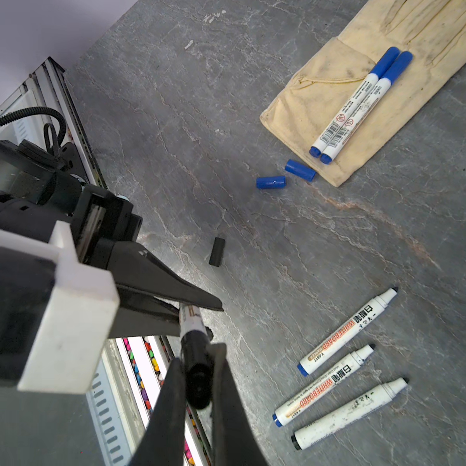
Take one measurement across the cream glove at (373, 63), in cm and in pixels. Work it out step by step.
True span ≈ 13.1 cm
Edge pixels: (341, 31), (419, 109)
Span in the image = √((419 - 341)² + (109 - 31)²) = 110 px
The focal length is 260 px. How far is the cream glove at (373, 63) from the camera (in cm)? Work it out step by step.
Depth = focal length · true span / span in the image = 260 · 13.1 / 110 = 31.0 cm
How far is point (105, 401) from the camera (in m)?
0.355
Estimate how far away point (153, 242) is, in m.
0.377
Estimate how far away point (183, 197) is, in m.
0.373
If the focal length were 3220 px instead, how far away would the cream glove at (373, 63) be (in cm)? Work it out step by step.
Depth = focal length · true span / span in the image = 3220 · 13.1 / 110 = 383.5 cm
